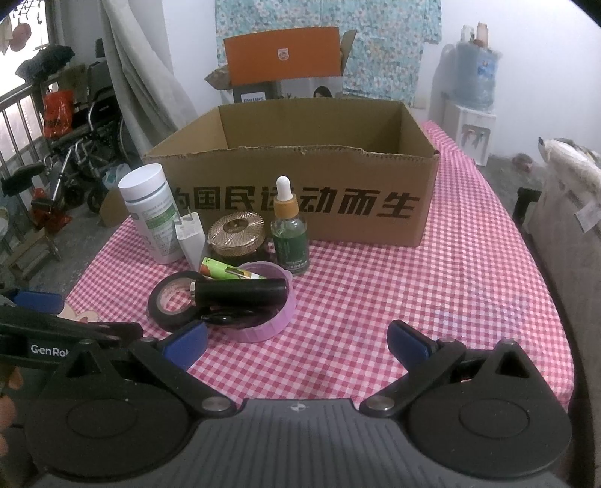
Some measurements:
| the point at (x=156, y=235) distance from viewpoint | 0.274 m |
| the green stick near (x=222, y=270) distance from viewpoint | 0.233 m |
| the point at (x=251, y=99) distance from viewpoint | 0.989 m |
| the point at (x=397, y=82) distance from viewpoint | 1.383 m |
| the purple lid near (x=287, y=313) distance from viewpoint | 0.224 m |
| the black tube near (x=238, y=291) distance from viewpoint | 0.219 m |
